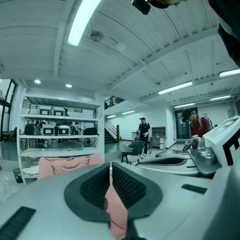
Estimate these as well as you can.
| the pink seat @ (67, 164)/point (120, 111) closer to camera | the pink seat @ (67, 164) |
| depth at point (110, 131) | 19 ft |
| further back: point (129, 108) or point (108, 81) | point (129, 108) |
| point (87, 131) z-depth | 6 ft |
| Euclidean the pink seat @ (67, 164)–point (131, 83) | 10 ft |
